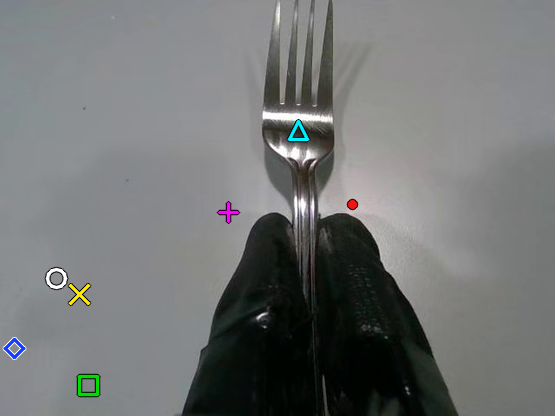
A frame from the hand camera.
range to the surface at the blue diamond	111 millimetres
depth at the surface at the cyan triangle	112 millimetres
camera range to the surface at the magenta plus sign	118 millimetres
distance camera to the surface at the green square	103 millimetres
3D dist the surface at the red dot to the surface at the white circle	102 millimetres
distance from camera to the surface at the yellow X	115 millimetres
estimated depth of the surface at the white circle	119 millimetres
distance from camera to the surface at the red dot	113 millimetres
